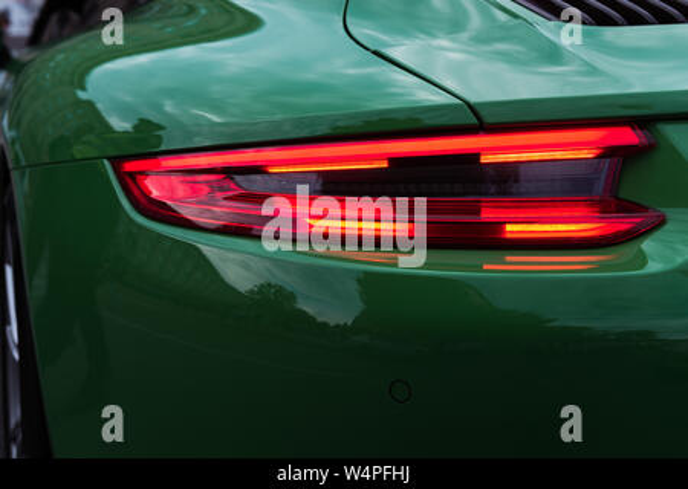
**Question:** Any idea how far the red led light strip near (412, 148) is from the tail light housing near (413, 167), in cm? Leave out the unit.
**Answer:** 2

**Question:** How long is the red led light strip near (412, 148), in cm? Leave out the unit.
**Answer:** 50

**Question:** Give me the range from the camera to the red led light strip near (412, 148). I need it in cm. Leave out the unit.
**Answer:** 120

